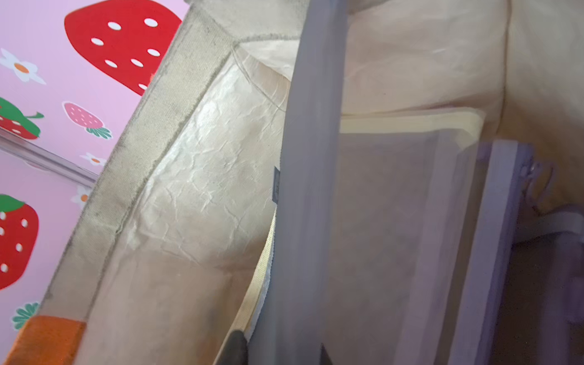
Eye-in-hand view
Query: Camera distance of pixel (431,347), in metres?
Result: 0.127 metres
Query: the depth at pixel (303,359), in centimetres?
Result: 7.3 centimetres
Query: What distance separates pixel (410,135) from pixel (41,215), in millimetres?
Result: 808 millimetres
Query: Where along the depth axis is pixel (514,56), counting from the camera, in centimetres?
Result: 11.8 centimetres
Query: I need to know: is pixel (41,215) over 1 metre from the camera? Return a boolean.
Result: False
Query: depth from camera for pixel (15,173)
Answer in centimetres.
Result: 58.5 centimetres
